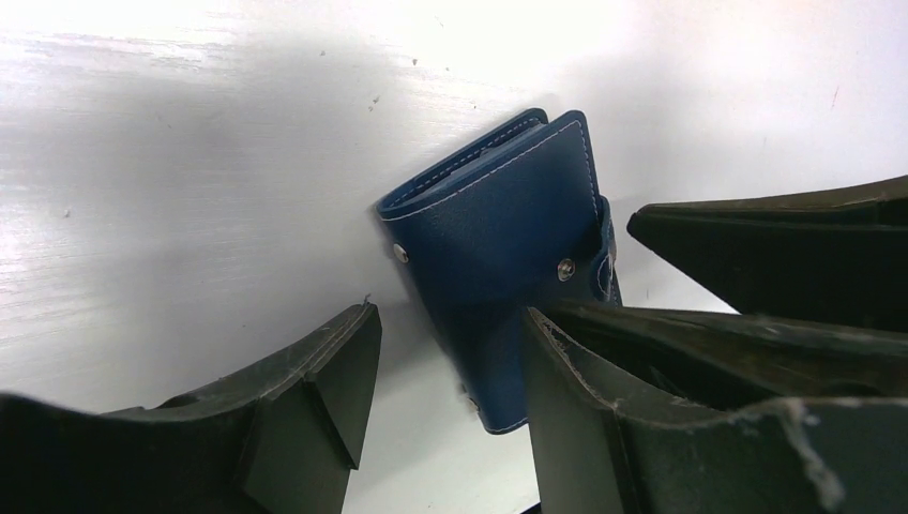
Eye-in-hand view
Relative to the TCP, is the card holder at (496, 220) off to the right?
yes

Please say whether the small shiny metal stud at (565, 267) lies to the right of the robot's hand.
yes

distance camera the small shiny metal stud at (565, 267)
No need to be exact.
approximately 0.17 m

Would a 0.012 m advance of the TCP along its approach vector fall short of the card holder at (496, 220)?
yes

